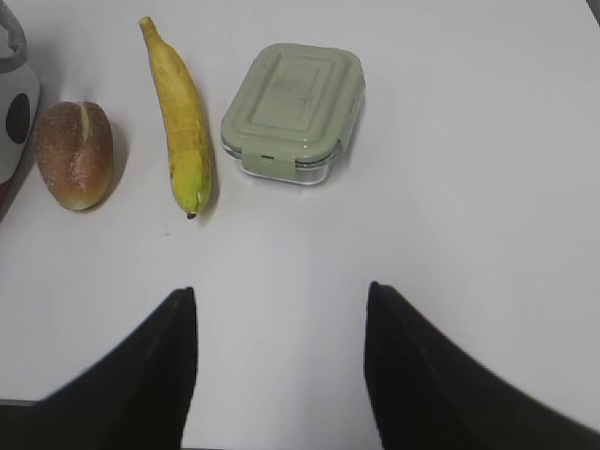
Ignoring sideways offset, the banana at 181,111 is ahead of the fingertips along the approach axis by 36.6 centimeters.
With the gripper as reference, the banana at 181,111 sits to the left.
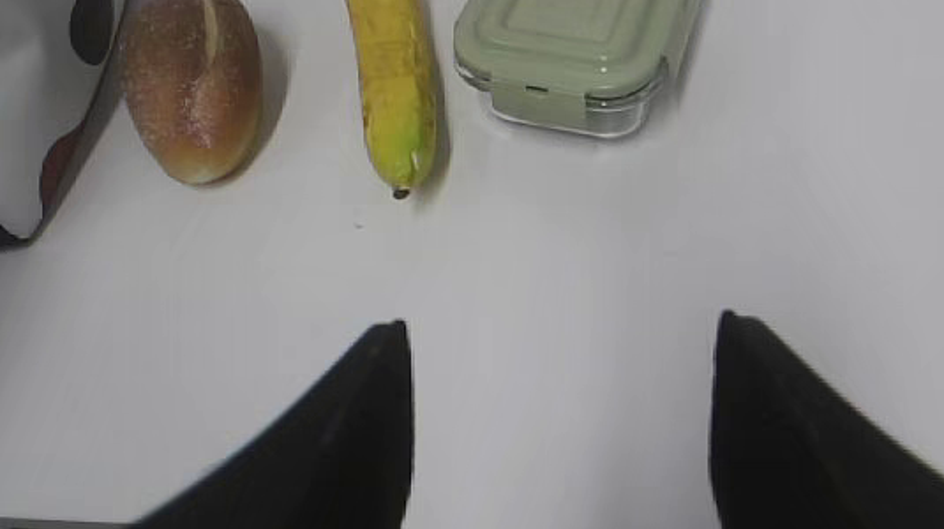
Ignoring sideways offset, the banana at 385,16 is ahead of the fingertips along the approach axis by 36.0 centimeters.
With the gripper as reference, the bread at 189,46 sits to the left.
